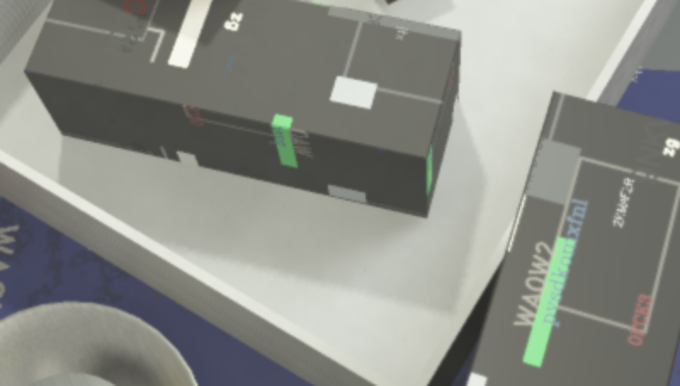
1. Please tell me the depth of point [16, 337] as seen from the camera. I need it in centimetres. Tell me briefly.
Close to 59 centimeters.
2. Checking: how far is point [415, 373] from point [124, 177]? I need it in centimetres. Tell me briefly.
About 18 centimeters.
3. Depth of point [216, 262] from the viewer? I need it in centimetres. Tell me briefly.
Somewhere near 62 centimeters.
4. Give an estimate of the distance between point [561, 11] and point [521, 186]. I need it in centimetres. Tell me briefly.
They're about 10 centimeters apart.
